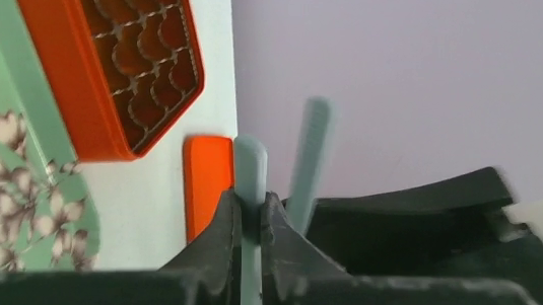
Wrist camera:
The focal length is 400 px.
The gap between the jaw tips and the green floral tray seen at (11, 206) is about 18.4 centimeters.
